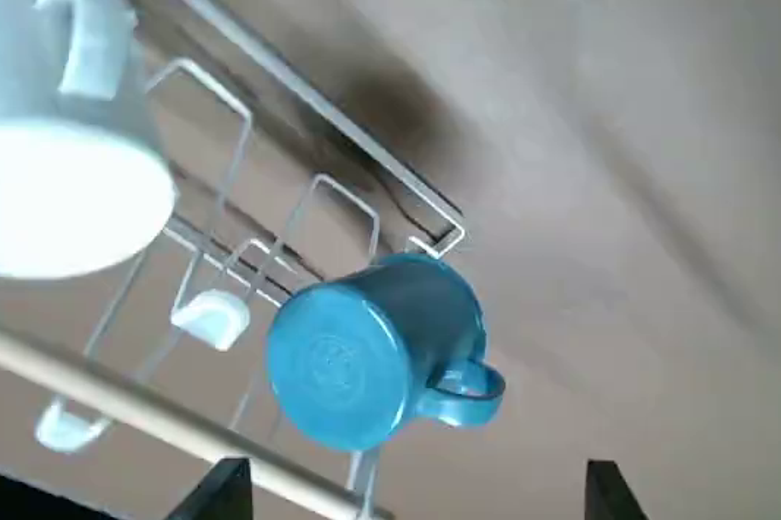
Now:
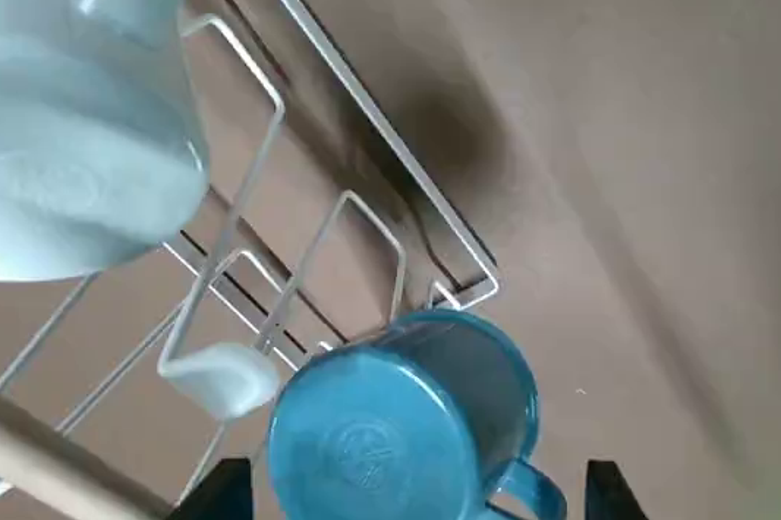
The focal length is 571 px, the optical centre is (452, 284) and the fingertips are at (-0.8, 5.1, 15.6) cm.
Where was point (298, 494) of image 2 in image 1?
[291, 399]
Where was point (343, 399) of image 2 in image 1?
[307, 323]
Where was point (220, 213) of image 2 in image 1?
[209, 200]
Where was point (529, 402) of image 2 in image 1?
[475, 319]
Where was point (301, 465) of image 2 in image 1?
[288, 374]
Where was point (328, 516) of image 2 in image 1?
[314, 411]
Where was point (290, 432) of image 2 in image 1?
[279, 352]
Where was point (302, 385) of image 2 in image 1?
[283, 317]
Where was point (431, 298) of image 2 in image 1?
[408, 249]
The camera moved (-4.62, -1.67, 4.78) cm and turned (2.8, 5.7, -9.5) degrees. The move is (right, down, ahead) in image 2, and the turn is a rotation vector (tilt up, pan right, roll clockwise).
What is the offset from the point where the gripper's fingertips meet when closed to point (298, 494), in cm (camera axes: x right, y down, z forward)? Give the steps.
In image 1: (291, 399)
Lens distortion: small
Corrected for the turn = (291, 399) rotated by (-2.8, -5.7, 9.5) degrees = (206, 398)
Shift in y = 398 - 494 = -96 px
Pixels from centre = 398 - 284 = 114 px
Depth = (focal length * move down - pixels from centre * move ahead) / shift = (571 * (-1.67) - 114 * 4.78) / (-96) = (-953.57 - 544.92) / (-96) = -1498.49 / (-96) = 15.6 cm
Right of the camera = (x - centre x) * depth / focal length = (298 - 452) * 15.6 / 571 = -4.2 cm
Down from the camera = (y - centre y) * depth / focal length = (494 - 284) * 15.6 / 571 = 5.7 cm
Offset = (right, down, depth) - fingertips = (-4.2, 5.7, 15.6) - (-0.8, 5.1, 15.6) = (-3.4, 0.6, 0.0) cm
Would closing now pinch that exact spot? maybe
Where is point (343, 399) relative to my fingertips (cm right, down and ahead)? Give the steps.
In image 1: (307, 323)
Lens distortion: small
Corrected for the turn = (307, 323) rotated by (-2.8, -5.7, 9.5) degrees = (237, 323)
Shift in x = 237 - 343 = -106 px
Pixels from centre = 237 - 452 = -215 px
Depth = (focal length * move right - pixels from centre * move ahead) / shift = (571 * (-4.62) - (-215) * 4.78) / (-106) = (-2638.02 - (-1027.7)) / (-106) = -1610.32 / (-106) = 15.2 cm
Right of the camera = (x - centre x) * depth / focal length = (343 - 452) * 15.2 / 571 = -2.9 cm
Down from the camera = (y - centre y) * depth / focal length = (399 - 284) * 15.2 / 571 = 3.1 cm
Offset = (right, down, depth) - fingertips = (-2.9, 3.1, 15.2) - (-0.8, 5.1, 15.6) = (-2.1, -2.0, -0.4) cm
Would closing now pinch that exact spot? no
